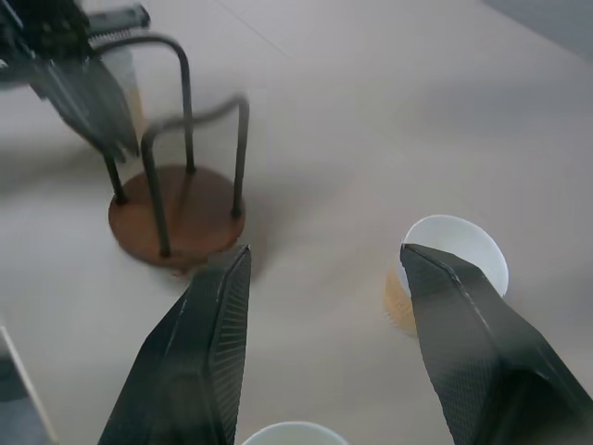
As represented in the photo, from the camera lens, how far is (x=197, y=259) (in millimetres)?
252

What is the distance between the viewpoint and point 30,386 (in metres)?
0.256

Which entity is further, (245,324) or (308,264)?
(308,264)

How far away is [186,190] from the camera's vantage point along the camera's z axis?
10.89 inches

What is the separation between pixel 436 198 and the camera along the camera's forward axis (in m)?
0.377

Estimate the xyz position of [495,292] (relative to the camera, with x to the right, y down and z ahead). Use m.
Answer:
(0.039, 0.014, 0.070)

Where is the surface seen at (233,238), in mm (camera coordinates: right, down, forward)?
(-43, 12, 270)

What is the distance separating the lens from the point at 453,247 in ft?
0.872

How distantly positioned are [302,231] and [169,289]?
0.124 m

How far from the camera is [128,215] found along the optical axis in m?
0.259

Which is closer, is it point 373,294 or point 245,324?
point 245,324

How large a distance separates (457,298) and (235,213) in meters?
0.222

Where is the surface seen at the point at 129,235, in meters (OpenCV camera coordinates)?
(-0.112, 0.009, 0.251)

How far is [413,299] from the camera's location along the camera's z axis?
94 mm

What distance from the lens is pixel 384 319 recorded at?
0.298 m

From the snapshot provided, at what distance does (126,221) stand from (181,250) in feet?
0.150

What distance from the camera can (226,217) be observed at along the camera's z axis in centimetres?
27.5

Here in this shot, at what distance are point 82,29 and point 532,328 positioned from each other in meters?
0.233

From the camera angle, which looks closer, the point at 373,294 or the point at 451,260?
the point at 451,260

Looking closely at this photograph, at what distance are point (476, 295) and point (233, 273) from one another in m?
0.049
